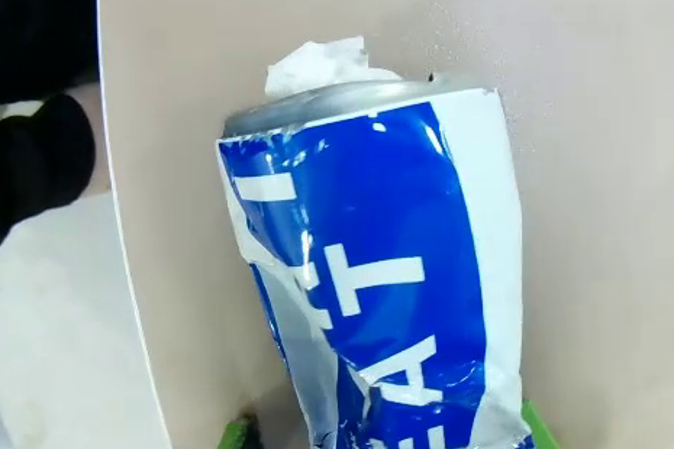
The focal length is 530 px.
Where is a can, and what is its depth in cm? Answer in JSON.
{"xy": [373, 200], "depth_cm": 8.4}
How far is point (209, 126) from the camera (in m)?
0.122
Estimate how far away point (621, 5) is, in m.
0.106
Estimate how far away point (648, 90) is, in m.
0.113
